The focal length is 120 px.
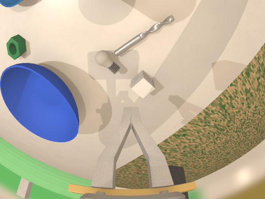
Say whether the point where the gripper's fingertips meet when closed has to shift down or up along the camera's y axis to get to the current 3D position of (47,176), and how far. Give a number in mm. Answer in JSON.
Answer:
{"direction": "down", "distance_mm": 434}

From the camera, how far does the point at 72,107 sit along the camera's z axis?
164 millimetres

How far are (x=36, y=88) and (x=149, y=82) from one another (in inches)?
9.00

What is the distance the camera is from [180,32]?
150 millimetres

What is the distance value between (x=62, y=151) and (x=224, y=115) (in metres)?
1.772

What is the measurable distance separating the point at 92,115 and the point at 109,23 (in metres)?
0.186

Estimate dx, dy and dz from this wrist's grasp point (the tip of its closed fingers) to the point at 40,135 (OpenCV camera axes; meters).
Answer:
(-0.209, 0.071, 0.098)

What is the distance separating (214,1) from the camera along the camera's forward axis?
0.367 ft

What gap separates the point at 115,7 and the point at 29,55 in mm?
178

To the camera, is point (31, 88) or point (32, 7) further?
point (31, 88)

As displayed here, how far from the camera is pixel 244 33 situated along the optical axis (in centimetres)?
13.1

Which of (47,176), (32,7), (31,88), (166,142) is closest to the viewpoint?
(32,7)

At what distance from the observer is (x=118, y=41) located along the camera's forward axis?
16.3cm

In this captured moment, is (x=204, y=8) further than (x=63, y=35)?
No

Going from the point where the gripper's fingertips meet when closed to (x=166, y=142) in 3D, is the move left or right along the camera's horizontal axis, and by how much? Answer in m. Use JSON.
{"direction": "right", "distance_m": 0.499}

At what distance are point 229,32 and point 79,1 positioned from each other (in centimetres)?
23.0

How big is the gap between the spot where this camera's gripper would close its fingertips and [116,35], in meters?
0.107

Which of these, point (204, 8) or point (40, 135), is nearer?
point (204, 8)

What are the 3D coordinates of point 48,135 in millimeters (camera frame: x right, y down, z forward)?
(-191, 82, 231)

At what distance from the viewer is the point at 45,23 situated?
0.135 metres

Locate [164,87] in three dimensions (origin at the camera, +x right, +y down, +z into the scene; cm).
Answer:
(5.5, -2.1, 21.0)

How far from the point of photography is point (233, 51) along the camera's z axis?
157 mm

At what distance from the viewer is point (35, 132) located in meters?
0.220

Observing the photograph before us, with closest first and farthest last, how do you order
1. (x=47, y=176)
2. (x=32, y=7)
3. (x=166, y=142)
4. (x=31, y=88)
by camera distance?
(x=32, y=7)
(x=31, y=88)
(x=47, y=176)
(x=166, y=142)

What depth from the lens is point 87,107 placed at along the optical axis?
0.797 feet

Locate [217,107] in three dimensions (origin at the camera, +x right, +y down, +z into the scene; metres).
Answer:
(1.013, 0.097, 1.252)

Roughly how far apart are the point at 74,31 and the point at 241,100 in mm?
1829
